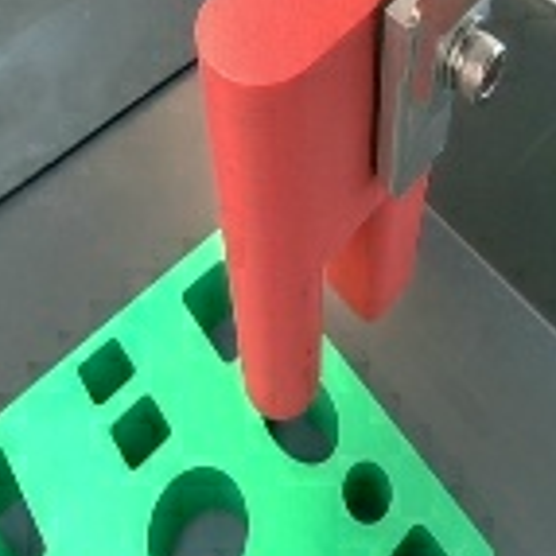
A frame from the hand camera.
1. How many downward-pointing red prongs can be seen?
There are two red prongs.
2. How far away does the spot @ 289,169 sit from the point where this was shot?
Approximately 115 millimeters.
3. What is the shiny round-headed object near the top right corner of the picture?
A metal bolt
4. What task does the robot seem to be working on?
Fitting shapes into a board's holes
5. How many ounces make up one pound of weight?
16 ounces
